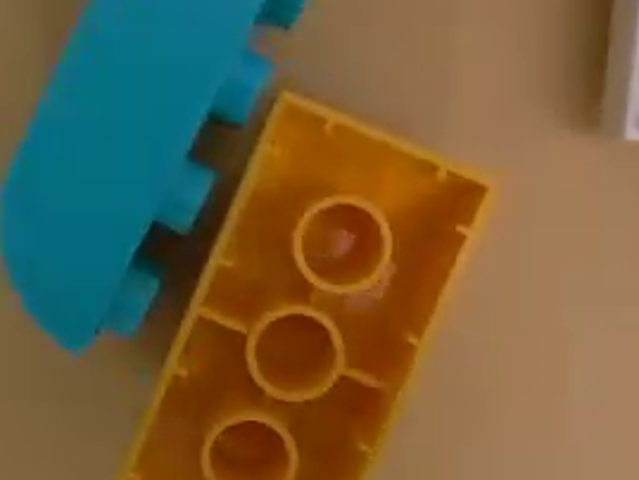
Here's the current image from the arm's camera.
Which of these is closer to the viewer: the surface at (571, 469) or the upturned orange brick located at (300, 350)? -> upturned orange brick located at (300, 350)
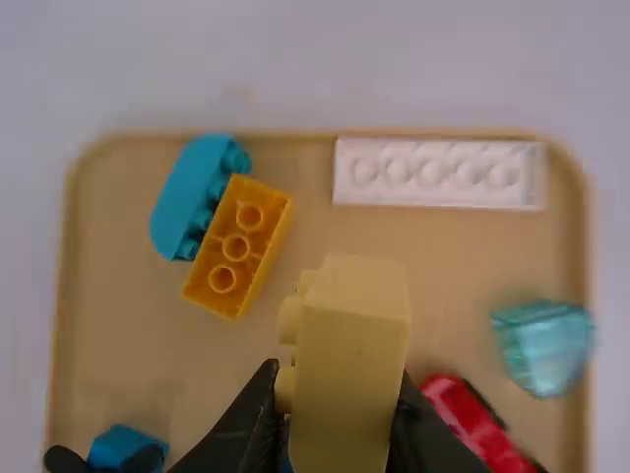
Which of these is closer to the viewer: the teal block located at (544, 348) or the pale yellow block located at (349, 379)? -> pale yellow block
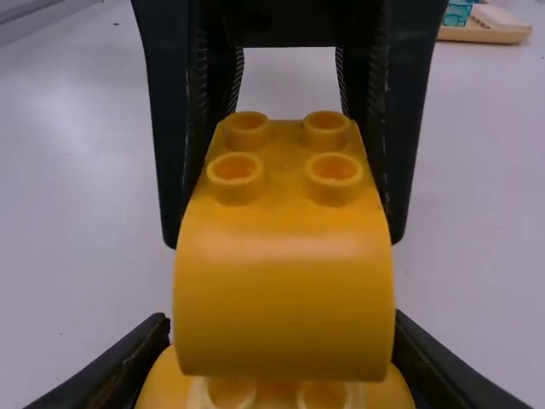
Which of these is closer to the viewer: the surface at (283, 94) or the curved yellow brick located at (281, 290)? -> curved yellow brick located at (281, 290)
